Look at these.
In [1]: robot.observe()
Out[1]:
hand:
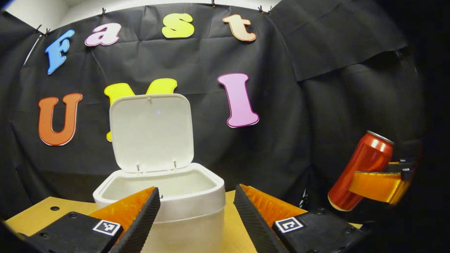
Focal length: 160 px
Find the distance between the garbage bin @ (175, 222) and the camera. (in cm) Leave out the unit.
16.2
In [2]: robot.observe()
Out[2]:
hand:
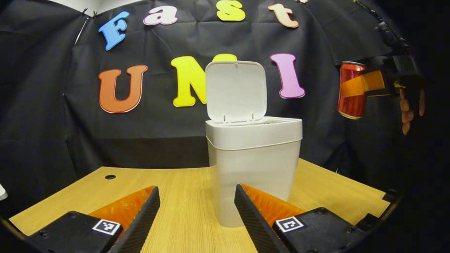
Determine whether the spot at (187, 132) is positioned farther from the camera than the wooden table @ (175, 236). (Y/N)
Y
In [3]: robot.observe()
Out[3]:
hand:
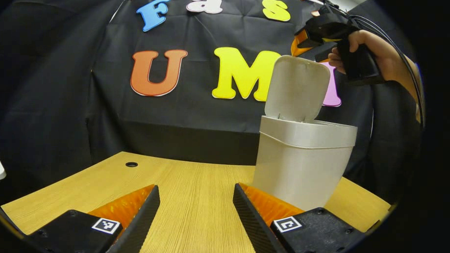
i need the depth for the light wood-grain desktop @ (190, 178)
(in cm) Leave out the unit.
50.9
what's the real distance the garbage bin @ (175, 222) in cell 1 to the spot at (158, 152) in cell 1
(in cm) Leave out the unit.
20.1
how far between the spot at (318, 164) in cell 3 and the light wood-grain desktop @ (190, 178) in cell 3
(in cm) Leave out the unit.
41.6
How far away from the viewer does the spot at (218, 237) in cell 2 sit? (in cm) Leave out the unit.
26.6
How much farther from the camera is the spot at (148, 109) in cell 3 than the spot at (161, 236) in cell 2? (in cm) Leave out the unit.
42.6
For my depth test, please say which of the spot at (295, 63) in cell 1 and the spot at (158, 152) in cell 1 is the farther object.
spot at (295, 63) in cell 1
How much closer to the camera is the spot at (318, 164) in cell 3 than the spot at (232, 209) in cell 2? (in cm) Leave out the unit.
4.9
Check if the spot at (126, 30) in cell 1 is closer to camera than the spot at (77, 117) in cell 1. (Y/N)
N
